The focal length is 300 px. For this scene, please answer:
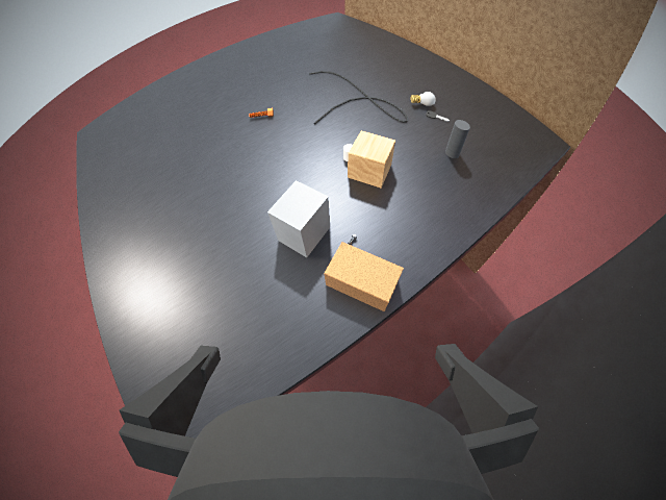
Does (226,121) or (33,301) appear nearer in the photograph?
(226,121)

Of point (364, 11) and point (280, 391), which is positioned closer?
point (280, 391)

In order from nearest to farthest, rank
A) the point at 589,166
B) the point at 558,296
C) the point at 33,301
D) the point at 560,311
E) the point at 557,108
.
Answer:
the point at 557,108
the point at 560,311
the point at 558,296
the point at 33,301
the point at 589,166

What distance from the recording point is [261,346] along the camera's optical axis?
0.35 m

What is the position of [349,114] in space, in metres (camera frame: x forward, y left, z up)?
(0.540, -0.031, 0.262)

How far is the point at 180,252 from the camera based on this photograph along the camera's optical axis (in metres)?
0.41

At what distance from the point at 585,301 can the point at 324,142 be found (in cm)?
67.6

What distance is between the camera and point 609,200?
137.2 cm

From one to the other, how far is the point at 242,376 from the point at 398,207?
313 mm

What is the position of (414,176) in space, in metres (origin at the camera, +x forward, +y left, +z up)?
(0.461, -0.131, 0.118)

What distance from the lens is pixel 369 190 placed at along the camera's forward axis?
44.9 centimetres

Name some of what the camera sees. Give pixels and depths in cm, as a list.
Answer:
- bolt (262, 114): 53.8 cm
- key (435, 116): 53.2 cm
- block (301, 218): 34.6 cm
- cylinder (457, 139): 44.1 cm
- bulb (424, 99): 53.2 cm
- box (362, 276): 34.3 cm

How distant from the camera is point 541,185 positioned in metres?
0.68

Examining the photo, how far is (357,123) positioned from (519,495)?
61.7cm

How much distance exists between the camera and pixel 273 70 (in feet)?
2.10

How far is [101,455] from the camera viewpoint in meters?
0.83

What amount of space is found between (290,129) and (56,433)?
1757 mm

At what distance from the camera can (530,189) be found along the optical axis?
0.45 m
